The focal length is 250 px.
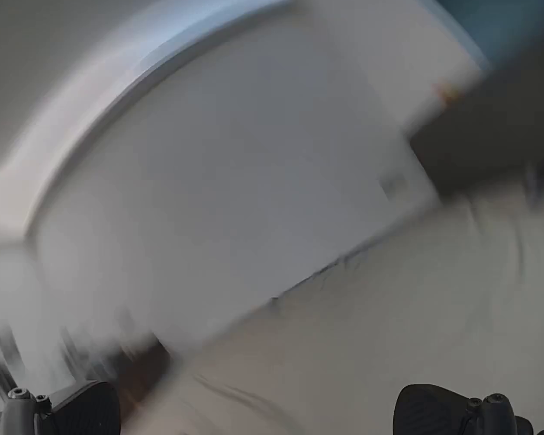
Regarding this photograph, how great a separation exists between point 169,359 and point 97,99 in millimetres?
2233

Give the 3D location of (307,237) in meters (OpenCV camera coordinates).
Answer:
(0.217, 0.120, 1.493)

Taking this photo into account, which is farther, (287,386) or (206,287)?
(206,287)

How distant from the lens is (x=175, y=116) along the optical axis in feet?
5.308

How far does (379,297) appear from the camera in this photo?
2.142ft

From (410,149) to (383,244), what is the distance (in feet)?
2.430

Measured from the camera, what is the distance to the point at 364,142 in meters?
1.480

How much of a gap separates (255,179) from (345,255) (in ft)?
2.375

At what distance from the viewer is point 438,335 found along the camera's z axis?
34.9cm

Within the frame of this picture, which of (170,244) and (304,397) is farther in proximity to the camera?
(170,244)

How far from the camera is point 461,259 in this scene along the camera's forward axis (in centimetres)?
54.1

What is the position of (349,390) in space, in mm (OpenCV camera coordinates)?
(148, 306, 355)

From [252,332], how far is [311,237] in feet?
2.269

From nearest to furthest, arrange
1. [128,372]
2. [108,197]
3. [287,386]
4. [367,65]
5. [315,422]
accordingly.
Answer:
[315,422] → [287,386] → [128,372] → [367,65] → [108,197]

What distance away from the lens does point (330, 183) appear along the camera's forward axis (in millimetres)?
1493

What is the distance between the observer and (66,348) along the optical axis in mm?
1388

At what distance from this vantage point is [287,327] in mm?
865

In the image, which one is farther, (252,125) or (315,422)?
(252,125)

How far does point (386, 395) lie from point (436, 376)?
0.088 m

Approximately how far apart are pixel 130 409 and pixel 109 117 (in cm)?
218.5

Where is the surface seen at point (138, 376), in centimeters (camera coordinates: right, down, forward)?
(-83.2, 95.7, 114.6)

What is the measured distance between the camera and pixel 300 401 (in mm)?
398

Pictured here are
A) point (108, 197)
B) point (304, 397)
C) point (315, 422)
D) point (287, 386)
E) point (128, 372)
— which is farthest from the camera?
point (108, 197)
